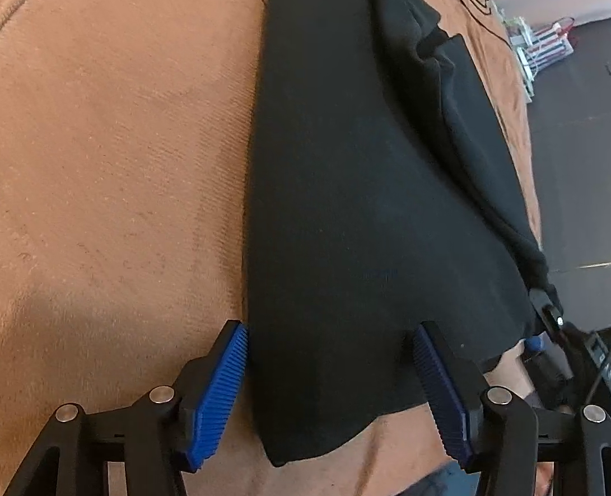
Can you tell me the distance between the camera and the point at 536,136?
1.323m

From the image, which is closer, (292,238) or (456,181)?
(292,238)

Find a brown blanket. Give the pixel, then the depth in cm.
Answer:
(75, 129), 8.4 cm

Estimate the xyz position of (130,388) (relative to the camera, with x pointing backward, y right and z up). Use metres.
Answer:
(-0.090, -0.054, -0.043)

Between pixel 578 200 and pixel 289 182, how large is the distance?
1.563 m

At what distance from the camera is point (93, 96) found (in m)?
0.087

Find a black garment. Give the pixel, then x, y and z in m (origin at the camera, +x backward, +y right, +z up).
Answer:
(360, 162), at (-0.145, 0.024, 0.037)

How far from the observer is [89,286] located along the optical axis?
8.6 cm

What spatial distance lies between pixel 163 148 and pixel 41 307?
6.5 cm

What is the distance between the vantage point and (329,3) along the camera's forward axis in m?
0.153

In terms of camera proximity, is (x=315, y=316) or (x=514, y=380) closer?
(x=315, y=316)

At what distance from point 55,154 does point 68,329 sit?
5.0 cm

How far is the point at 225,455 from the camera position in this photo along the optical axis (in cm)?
10.8

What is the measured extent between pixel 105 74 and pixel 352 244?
0.112m

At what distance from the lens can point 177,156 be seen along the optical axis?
109 millimetres

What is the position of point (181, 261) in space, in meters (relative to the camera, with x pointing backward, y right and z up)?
(-0.108, -0.041, -0.005)

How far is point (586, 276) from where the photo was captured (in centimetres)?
106.3

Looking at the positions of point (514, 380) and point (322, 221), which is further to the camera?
point (514, 380)

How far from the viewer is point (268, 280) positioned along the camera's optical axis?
123 millimetres
